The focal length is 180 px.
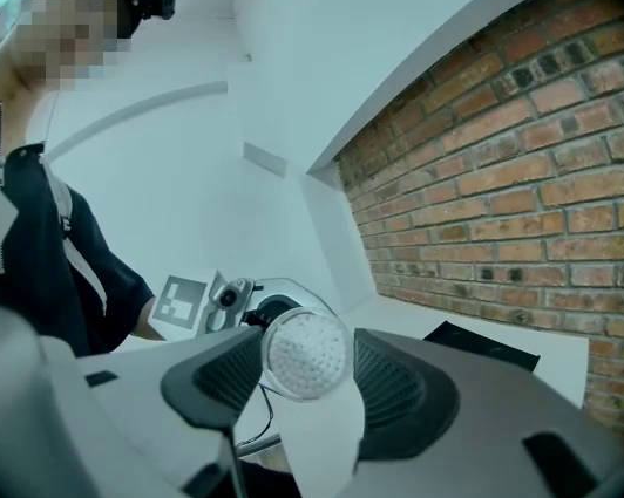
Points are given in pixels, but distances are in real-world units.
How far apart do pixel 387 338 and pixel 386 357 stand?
0.013 m

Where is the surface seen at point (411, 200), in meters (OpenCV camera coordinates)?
(0.314, -0.152, 0.508)

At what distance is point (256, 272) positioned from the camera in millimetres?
811

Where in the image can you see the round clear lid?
(305, 353)

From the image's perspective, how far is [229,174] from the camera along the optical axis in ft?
2.561

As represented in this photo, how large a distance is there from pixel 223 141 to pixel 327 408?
114.8 cm

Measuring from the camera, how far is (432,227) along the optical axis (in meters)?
0.473

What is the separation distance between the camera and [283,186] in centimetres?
86.4

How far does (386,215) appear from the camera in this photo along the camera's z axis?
2.048 feet

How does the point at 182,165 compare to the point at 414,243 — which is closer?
the point at 414,243

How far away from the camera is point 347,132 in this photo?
1.623 feet

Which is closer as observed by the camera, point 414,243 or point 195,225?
point 414,243

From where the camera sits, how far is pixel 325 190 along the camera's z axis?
2.550 ft

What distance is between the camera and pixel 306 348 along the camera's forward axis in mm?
103

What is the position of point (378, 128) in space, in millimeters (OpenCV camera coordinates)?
(221, -400, 498)

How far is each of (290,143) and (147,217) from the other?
763 mm

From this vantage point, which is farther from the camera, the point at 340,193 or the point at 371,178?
the point at 340,193

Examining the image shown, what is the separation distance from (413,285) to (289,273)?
55.6 cm
